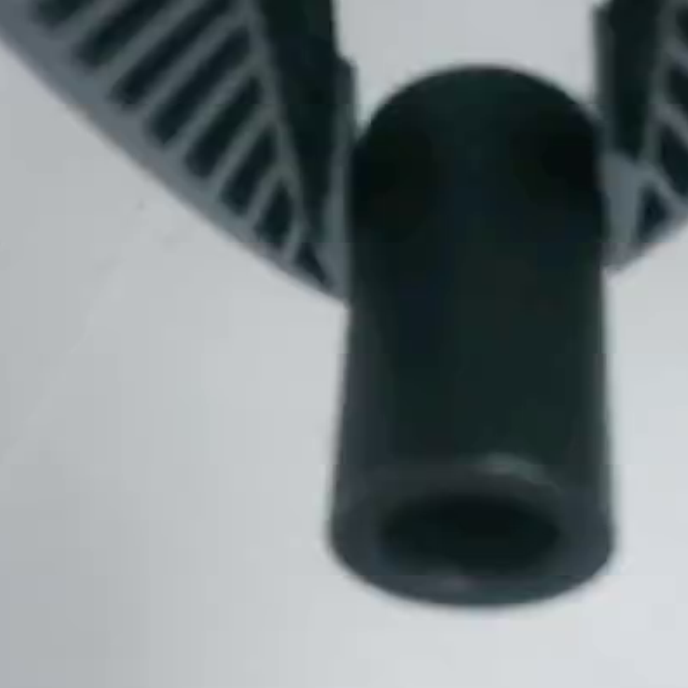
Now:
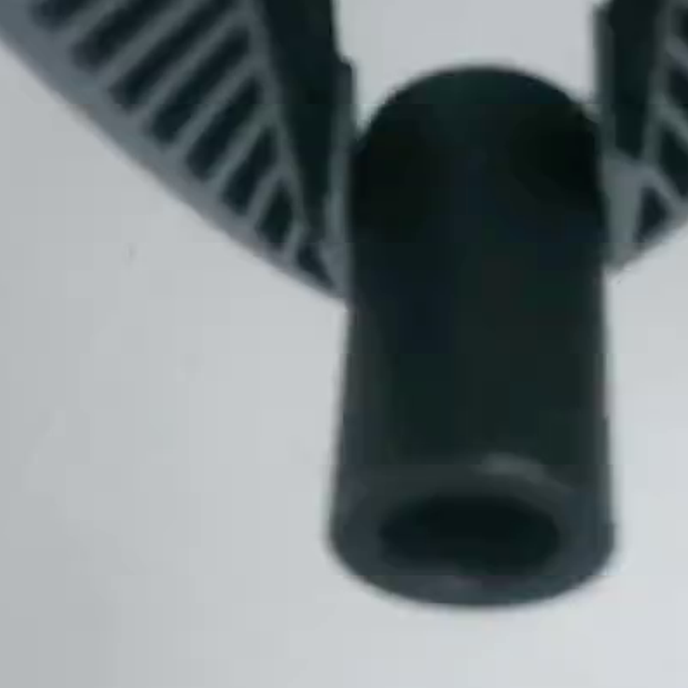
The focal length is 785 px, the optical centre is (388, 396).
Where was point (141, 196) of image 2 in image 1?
[138, 195]
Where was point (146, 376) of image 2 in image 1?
[140, 382]
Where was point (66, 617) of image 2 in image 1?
[54, 627]
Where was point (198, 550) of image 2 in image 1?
[190, 561]
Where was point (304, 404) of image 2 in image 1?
[302, 415]
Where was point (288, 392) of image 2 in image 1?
[286, 402]
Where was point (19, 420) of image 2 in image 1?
[8, 424]
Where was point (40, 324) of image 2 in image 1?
[31, 326]
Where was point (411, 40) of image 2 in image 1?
[423, 39]
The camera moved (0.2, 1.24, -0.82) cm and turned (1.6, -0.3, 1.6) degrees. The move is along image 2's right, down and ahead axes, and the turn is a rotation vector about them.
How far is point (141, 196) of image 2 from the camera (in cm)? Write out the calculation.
Same point in image 1: (138, 195)
Lens distortion: small
With the camera's turn undone = (138, 195) rotated by (-1.6, 0.3, -1.6) degrees = (139, 225)
Parallax in y = 225 − 196 = 29 px
Pixels from centre = 225 − 396 = -171 px
Depth = (focal length × move down − pixels from centre × move ahead) ÷ parallax = (785 × 1.24 − (-171) × (-0.82)) ÷ 29 = (973.4 − 140.22) ÷ 29 = 833.18 ÷ 29 = 28.7 cm
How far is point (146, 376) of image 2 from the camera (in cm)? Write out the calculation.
Same point in image 1: (140, 382)
Lens distortion: small
With the camera's turn undone = (140, 382) rotated by (-1.6, 0.3, -1.6) degrees = (145, 411)
Parallax in y = 411 − 376 = 35 px
Pixels from centre = 411 − 396 = 15 px
Depth = (focal length × move down − pixels from centre × move ahead) ÷ parallax = (785 × 1.24 − 15 × (-0.82)) ÷ 35 = (973.4 − (-12.3)) ÷ 35 = 985.7 ÷ 35 = 28.2 cm
